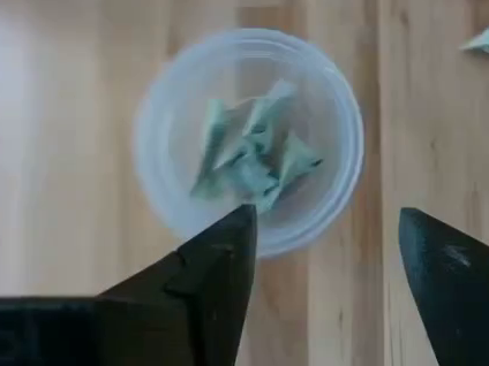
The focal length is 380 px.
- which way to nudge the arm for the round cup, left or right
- Left.
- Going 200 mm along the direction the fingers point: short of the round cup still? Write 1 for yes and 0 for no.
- 0
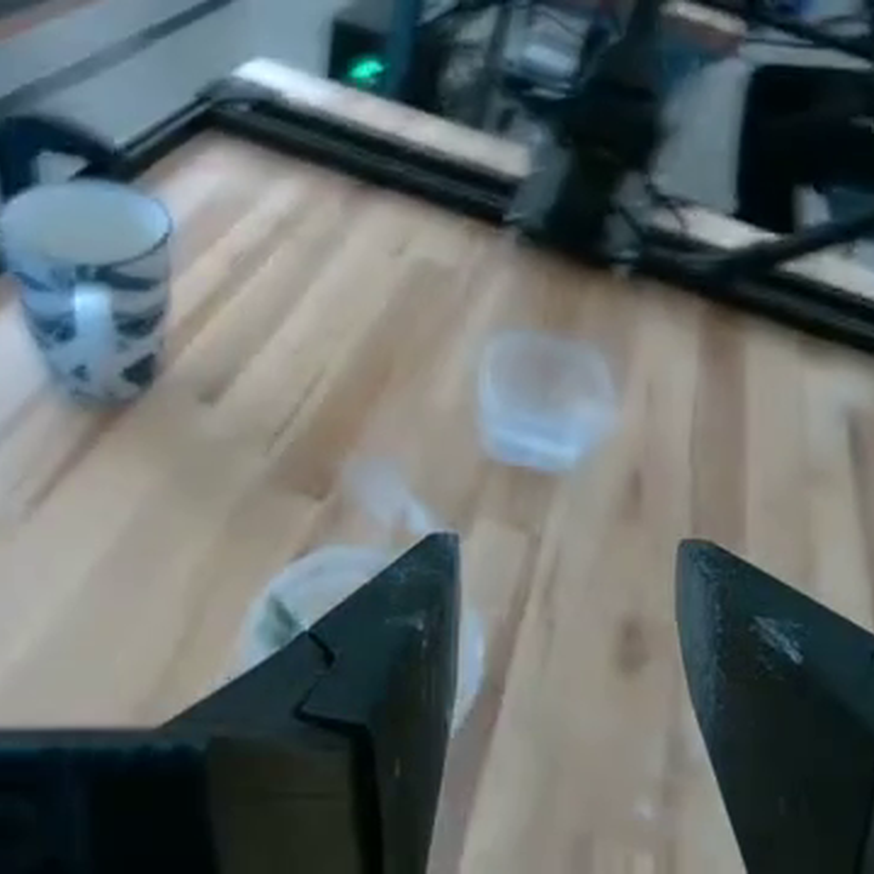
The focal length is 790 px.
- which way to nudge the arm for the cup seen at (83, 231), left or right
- Left.
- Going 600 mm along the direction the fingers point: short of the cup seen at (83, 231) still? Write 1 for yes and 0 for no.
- 0
